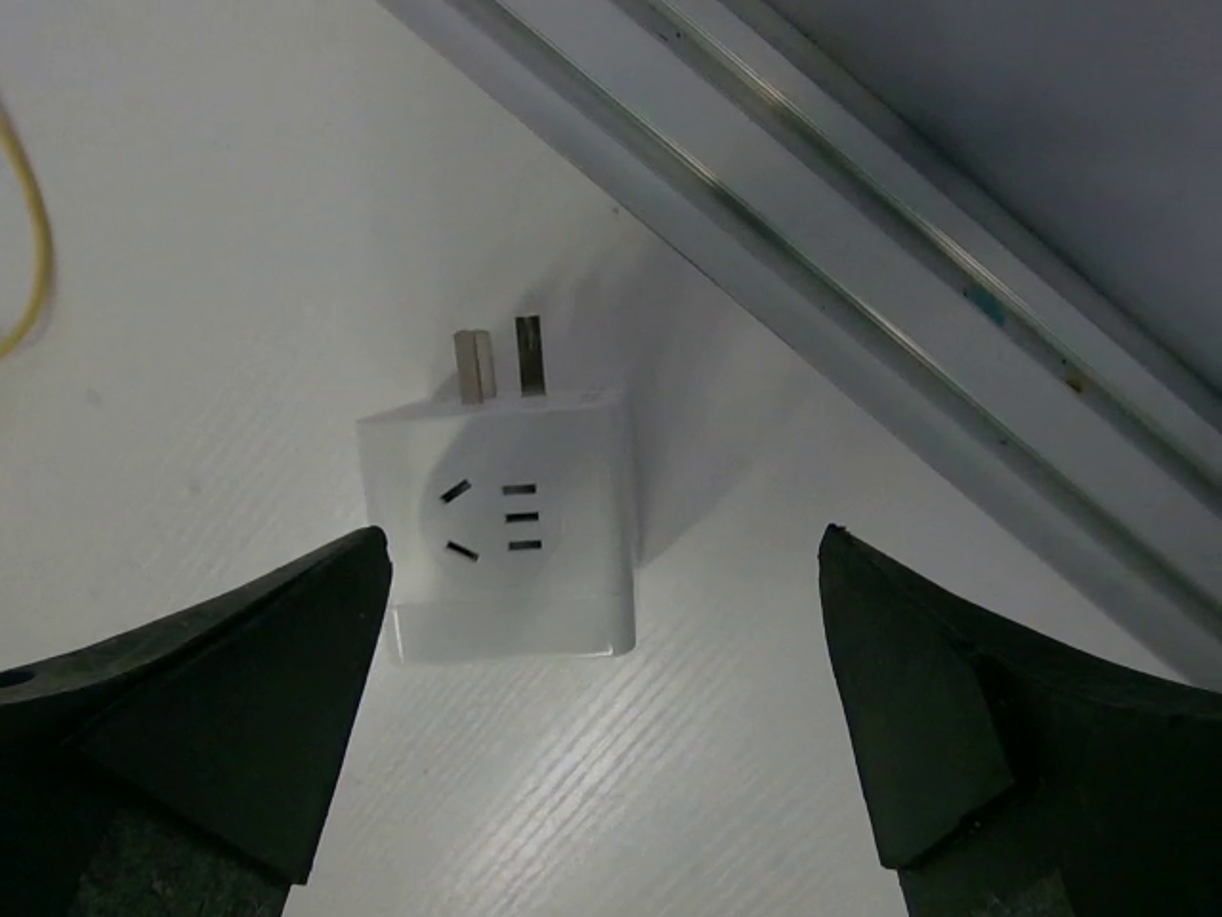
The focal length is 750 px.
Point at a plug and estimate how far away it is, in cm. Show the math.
Position in the image: (499, 495)
Opposite edges: (366, 500), (631, 481)
Apparent size = √((631 − 366)² + (500 − 481)²) = 266 px
True size ≈ 6.0 cm
Distance = focal length × true size ÷ apparent size = 750 × 6.0 ÷ 266 = 16.9 cm
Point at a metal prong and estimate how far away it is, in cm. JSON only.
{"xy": [527, 325], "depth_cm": 21.9}
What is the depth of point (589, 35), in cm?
21.2
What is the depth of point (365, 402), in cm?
22.5
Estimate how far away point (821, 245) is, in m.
0.216
